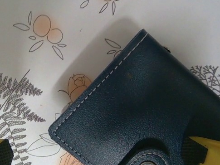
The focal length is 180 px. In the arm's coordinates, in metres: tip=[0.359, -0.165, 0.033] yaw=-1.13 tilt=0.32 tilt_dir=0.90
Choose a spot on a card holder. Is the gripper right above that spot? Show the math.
Card holder: pixel (148, 92)
Spot straight below the gripper: (97, 145)
Gap right in the image ~ 0.025 m
Gap up in the image ~ 0.028 m
Image right, in the arm's axes = (cos(yaw), sin(yaw)) = (cos(-1.13), sin(-1.13)) = (0.427, -0.904)
Image up, in the arm's axes = (-sin(yaw), cos(yaw)) = (0.904, 0.427)
Move = gap right * image right + gap up * image up = 0.025 * (0.427, -0.904) + 0.028 * (0.904, 0.427) = (0.036, -0.011) m
Goal = tip + move = (0.359, -0.165) + (0.036, -0.011) = (0.395, -0.176) m
Distance to move = sqrt(0.036**2 + (-0.011)**2) = 0.038 m
Lined up (within 0.02 m)? 0.038 >= 0.02, so no
